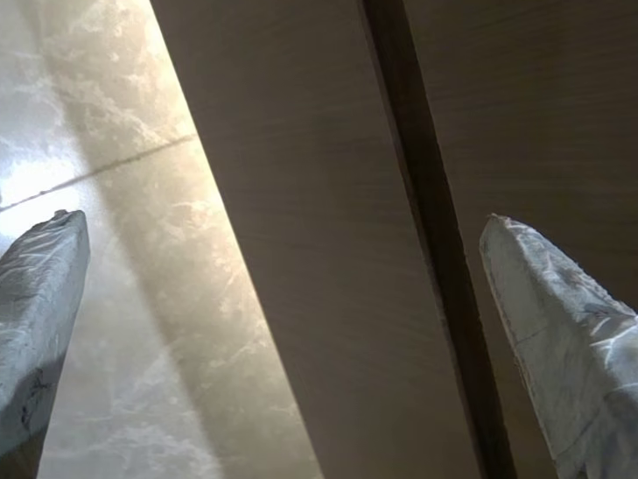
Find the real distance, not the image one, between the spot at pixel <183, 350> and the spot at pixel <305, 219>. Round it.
40 cm
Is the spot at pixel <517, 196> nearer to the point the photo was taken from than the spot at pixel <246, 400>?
Yes
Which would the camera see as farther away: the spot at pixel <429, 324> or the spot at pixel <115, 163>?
The spot at pixel <115, 163>
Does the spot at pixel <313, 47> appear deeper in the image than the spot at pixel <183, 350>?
No
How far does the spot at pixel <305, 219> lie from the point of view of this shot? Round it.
43 cm
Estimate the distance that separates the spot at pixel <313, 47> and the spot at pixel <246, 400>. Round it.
59 cm
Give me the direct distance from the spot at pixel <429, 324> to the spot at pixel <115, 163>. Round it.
48 cm
